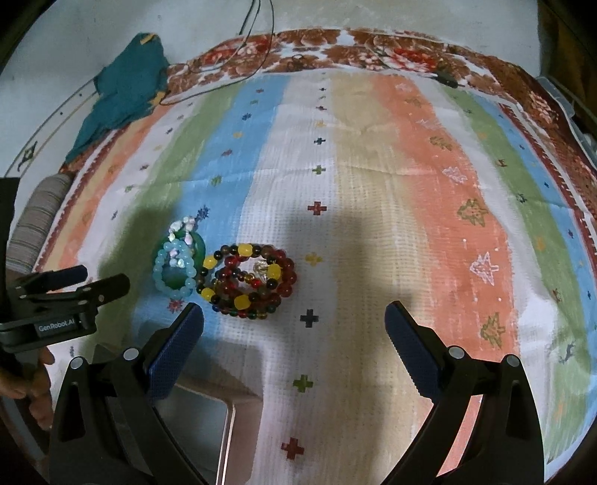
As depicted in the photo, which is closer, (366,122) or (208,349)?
(208,349)

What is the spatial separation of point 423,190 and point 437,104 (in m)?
0.291

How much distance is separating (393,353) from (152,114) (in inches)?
30.81

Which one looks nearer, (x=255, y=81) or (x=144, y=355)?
(x=144, y=355)

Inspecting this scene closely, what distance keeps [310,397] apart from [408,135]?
0.356 meters

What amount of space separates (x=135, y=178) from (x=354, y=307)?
0.418 metres

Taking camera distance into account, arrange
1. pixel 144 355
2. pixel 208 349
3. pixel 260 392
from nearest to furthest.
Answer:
pixel 144 355 < pixel 260 392 < pixel 208 349

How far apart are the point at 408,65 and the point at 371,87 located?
245mm

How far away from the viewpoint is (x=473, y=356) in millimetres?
145

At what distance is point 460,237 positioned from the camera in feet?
0.671

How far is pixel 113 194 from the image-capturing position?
1.071ft

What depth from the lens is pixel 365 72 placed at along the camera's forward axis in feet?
1.464

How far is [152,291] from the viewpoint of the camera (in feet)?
0.725

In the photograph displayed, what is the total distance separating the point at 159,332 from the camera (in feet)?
0.252

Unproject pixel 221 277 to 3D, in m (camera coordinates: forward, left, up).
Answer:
(0.208, 0.073, -0.032)

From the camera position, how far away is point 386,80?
0.411 m

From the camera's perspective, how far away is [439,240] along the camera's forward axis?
206 mm

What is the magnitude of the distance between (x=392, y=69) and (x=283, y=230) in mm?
573

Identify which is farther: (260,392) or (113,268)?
(113,268)

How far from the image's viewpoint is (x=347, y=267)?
8.13 inches

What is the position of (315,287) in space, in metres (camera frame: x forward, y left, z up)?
(0.201, -0.015, -0.039)

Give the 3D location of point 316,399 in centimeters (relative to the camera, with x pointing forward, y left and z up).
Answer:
(15.0, -1.5, -12.1)

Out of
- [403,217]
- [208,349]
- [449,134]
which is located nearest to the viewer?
[208,349]
